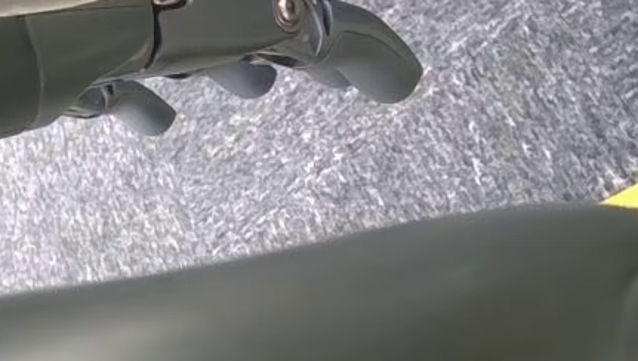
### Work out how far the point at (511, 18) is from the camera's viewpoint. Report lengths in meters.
0.629 m.

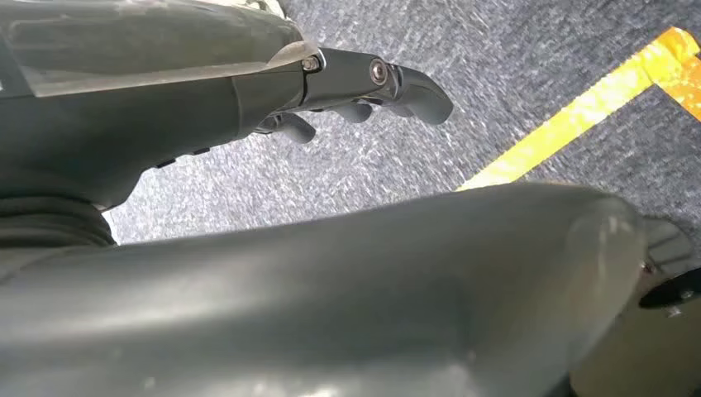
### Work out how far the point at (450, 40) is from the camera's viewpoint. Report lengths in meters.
0.393 m.

